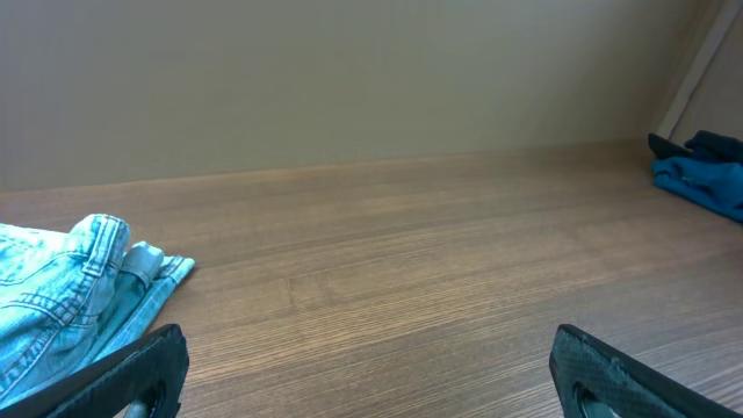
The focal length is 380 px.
What is the separation between the fingertips and the garment at pixel (84, 294) in centimeters?
27.2
